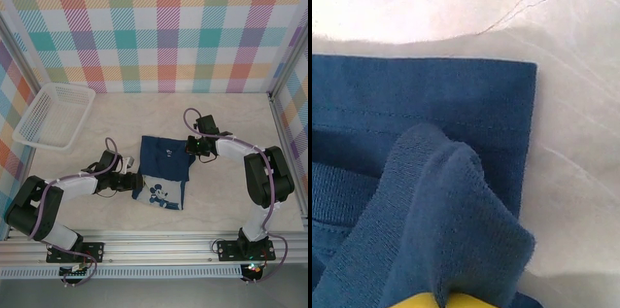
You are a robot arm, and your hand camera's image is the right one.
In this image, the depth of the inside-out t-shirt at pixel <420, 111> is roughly 13.5 cm.
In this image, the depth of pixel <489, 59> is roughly 13.2 cm.
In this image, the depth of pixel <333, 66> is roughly 14.7 cm.
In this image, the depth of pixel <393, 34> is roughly 14.4 cm.
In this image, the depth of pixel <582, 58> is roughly 12.2 cm.
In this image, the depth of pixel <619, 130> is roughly 11.9 cm.
